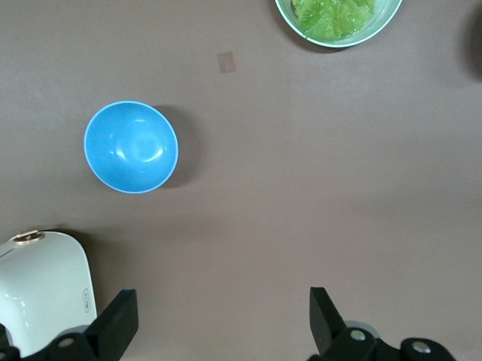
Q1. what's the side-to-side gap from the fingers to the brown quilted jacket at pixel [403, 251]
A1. The camera can't see the brown quilted jacket from here.

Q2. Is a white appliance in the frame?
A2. yes

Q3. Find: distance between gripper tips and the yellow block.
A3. This image doesn't seem to have a yellow block in it.

